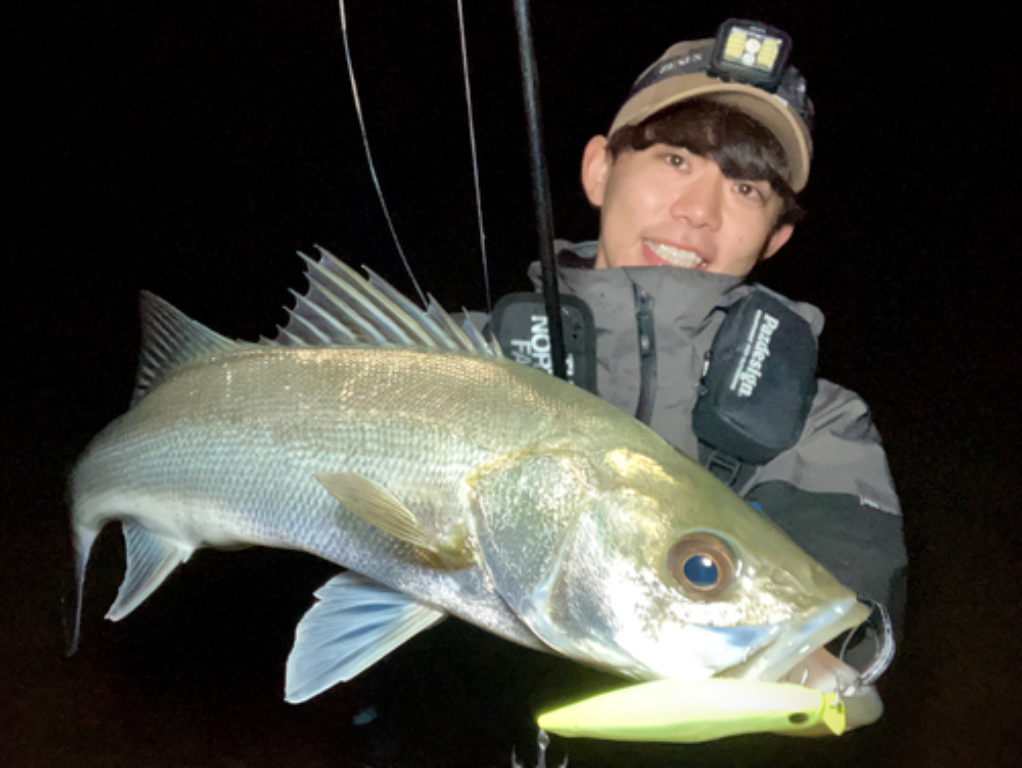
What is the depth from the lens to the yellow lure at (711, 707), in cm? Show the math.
Opposite edges: (539, 717), (845, 707)
Actual size across the view ≈ 13.1 cm
Size in pixels = √((845 - 539)² + (717 - 707)²) = 306 px
Focal length ≈ 840 px
Distance = focal length × actual size / size in pixels = 840 × 13.1 / 306 = 36.0 cm
